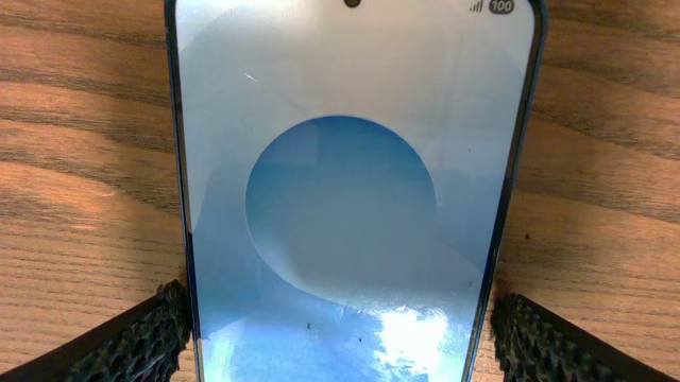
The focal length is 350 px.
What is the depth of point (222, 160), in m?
0.077
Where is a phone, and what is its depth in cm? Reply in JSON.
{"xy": [353, 100], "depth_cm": 7.3}
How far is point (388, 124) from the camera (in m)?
0.074
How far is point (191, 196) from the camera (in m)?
0.080
